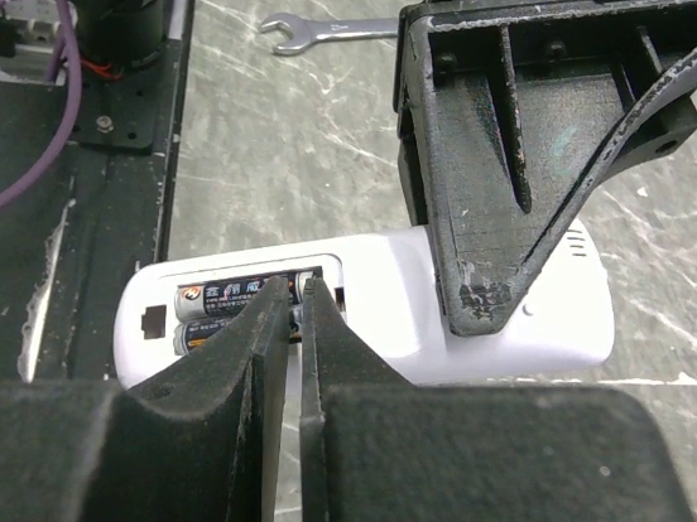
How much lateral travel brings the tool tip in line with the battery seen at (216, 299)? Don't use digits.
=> Two centimetres to the left.
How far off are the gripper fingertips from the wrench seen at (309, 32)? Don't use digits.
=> Forty centimetres.
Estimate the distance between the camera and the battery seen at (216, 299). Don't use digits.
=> Sixteen centimetres.
